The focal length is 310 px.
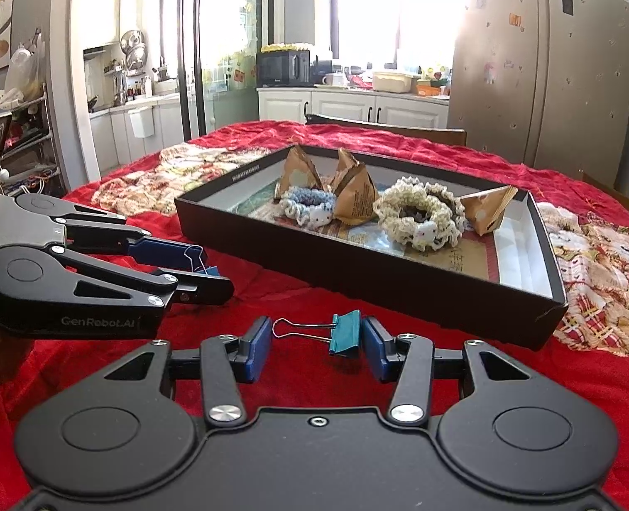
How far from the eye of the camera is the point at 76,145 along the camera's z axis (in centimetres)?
107.2

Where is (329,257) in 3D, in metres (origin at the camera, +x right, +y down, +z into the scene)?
(0.010, 0.001, 0.205)

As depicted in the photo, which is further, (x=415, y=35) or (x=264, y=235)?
(x=415, y=35)

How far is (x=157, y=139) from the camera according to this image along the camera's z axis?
251.3cm

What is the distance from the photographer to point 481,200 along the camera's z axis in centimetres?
26.1

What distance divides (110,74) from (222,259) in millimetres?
4314

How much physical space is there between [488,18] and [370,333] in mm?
1484

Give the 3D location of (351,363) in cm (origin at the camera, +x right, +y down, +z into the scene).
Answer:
(2.1, 6.1, 16.6)

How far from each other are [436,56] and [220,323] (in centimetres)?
224.0

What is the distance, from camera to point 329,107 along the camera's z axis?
183.5 cm

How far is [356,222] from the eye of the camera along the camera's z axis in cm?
28.0

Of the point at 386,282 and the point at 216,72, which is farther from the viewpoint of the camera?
the point at 216,72

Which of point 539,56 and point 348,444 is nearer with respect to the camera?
point 348,444

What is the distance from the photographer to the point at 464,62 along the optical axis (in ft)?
3.441

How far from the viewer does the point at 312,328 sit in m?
0.190

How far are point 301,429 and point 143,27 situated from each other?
14.685 feet

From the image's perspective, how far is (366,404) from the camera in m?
0.144

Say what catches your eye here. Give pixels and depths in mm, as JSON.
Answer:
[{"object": "teal clip", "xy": [346, 334], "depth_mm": 156}]
